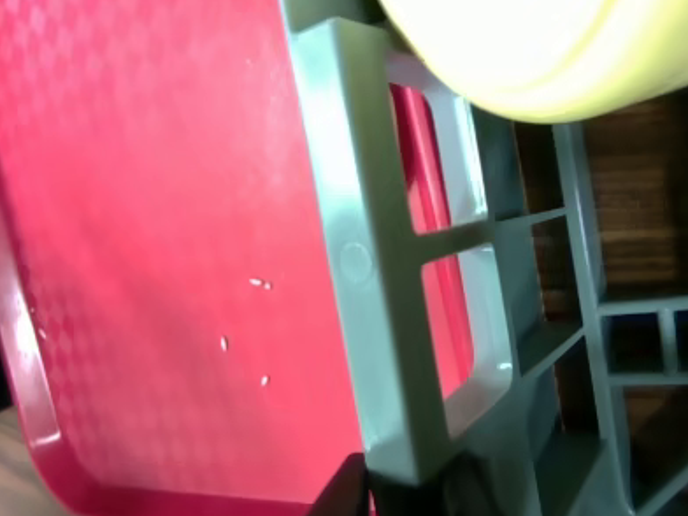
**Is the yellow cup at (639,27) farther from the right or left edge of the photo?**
left

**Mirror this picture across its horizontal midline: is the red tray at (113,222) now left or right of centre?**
left

